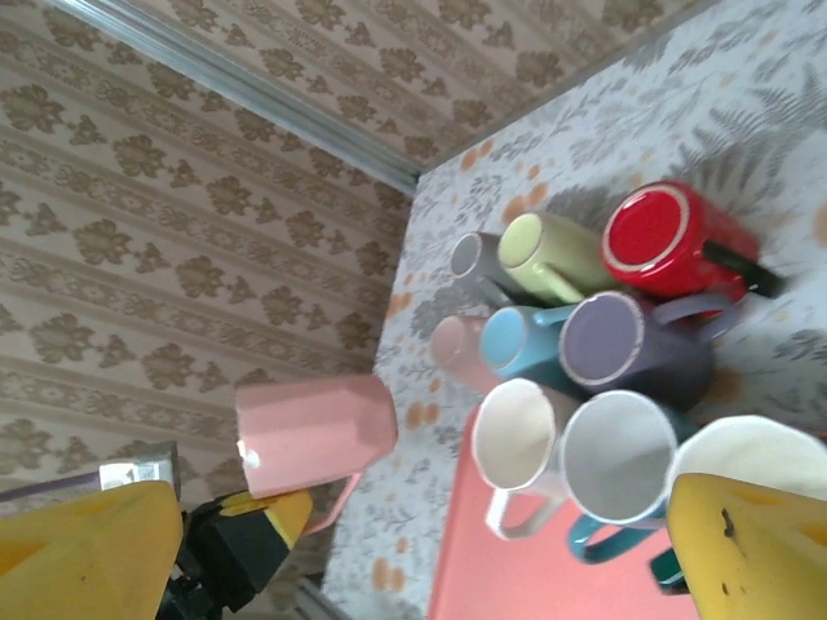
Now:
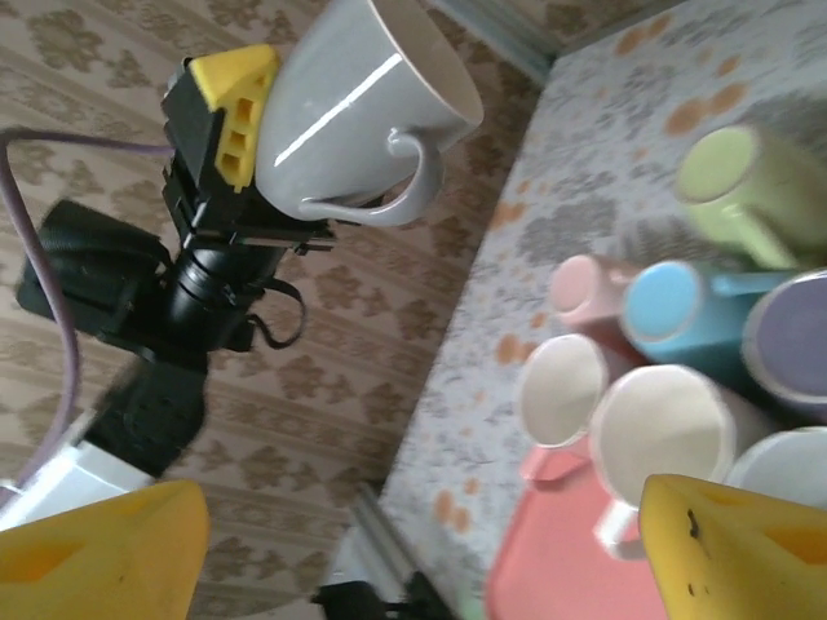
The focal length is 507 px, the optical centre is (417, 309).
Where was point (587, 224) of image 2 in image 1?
[460, 299]
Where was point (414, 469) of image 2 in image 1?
[349, 548]
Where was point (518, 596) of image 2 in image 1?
out of view
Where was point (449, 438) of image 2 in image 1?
[376, 508]
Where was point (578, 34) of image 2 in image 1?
[432, 157]
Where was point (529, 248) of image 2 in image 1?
[419, 327]
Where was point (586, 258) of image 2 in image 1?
[453, 318]
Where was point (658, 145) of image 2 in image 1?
[499, 232]
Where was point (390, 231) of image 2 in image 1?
[299, 332]
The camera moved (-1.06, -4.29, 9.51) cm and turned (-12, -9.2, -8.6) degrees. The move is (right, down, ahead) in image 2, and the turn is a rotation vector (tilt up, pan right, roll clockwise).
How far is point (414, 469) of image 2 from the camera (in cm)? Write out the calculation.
Match in image 1: (349, 548)
Lens distortion: small
Without the rotation = (349, 548) rotated by (12, 9.2, 8.6) degrees = (408, 421)
Shift in y = 421 - 469 = -48 px
Pixels from centre = 421 - 309 = 112 px
Depth = (focal length * move down - pixels from centre * move ahead) / shift = (507 * (-4.29) - 112 * 9.51) / (-48) = (-2175.03 - 1065.12) / (-48) = -3240.15 / (-48) = 67.5 cm
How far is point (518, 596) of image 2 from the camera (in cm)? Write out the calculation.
Match in image 1: out of view, so can't triangulate
Depth by eye: about 45.5 cm
